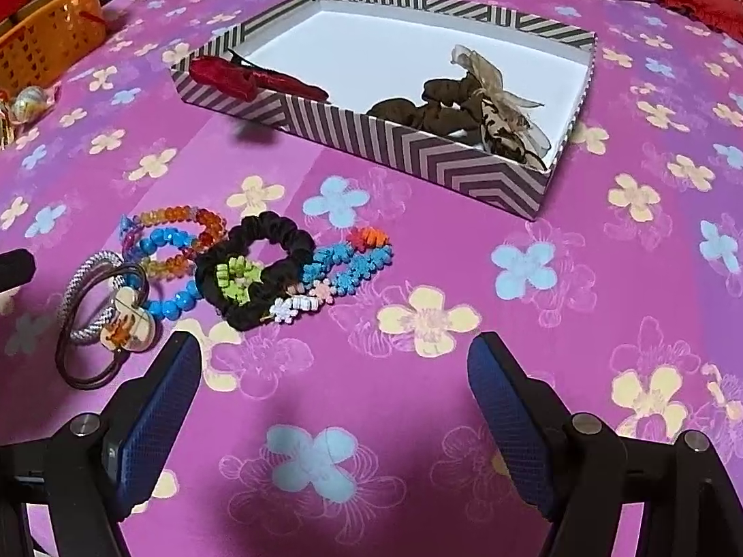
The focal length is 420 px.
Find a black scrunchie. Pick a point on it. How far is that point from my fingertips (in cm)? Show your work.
Where the fingertips would meet: pixel (331, 345), depth ≈ 12.9 cm
Black scrunchie: pixel (265, 226), depth ≈ 23.6 cm
Ahead = object depth - fingertip depth = 23.6 - 12.9 = 10.7 cm
Right of the fingertips ≈ -3.7 cm
Down from the fingertips ≈ -3.8 cm
Straight-line distance = √(ahead² + right² + down²) = √(10.7² + (-3.7)² + (-3.8)²) = 11.9 cm
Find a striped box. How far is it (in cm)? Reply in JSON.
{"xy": [451, 165], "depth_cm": 22.7}
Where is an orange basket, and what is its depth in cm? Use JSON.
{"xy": [65, 29], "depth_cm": 51.8}
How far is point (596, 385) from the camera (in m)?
0.15
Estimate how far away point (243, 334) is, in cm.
20.2
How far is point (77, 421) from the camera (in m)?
0.07
